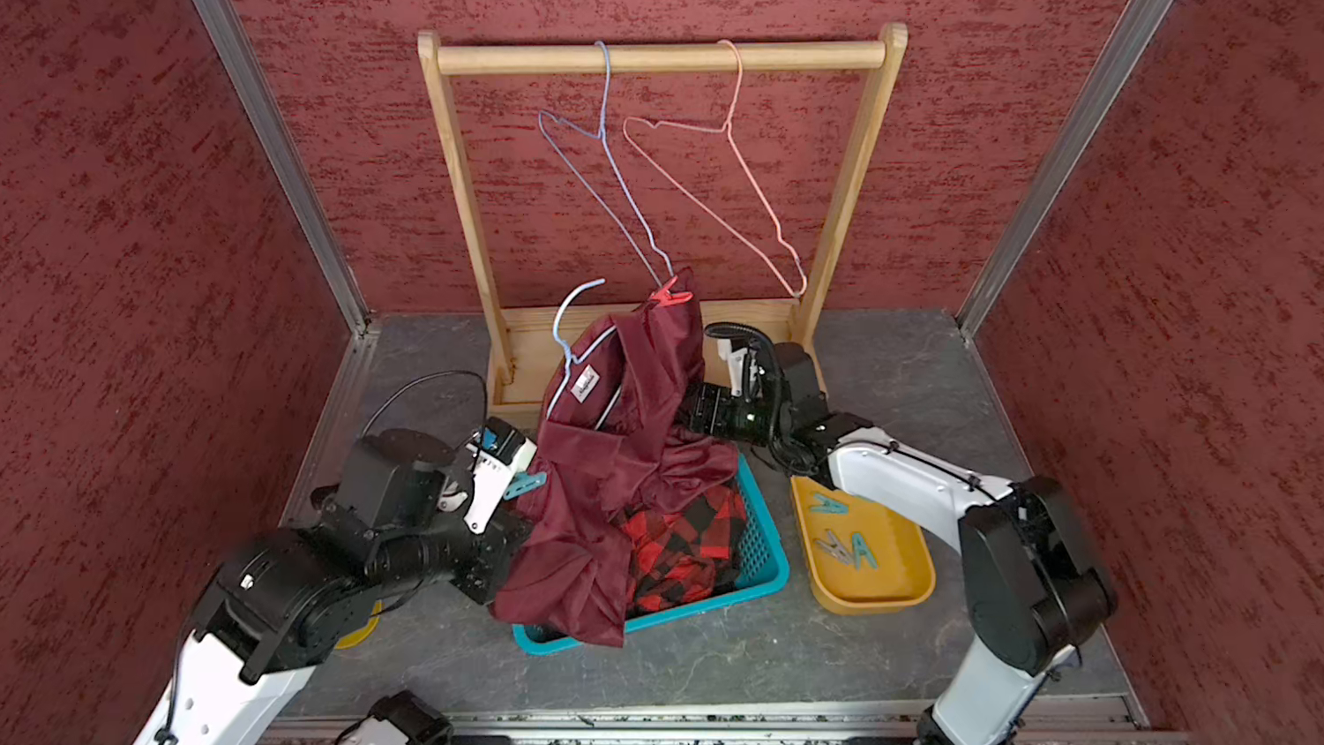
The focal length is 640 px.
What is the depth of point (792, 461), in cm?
69.7
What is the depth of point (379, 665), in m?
0.834
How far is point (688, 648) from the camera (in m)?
0.850
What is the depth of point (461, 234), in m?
0.868
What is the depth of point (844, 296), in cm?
121.4
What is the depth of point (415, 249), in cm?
114.2
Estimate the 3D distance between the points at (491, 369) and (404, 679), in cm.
48.0
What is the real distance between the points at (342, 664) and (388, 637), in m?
0.062
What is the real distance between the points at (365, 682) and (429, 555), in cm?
45.5
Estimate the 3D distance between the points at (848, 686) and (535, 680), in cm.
40.2
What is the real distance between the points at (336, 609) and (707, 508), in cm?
51.8
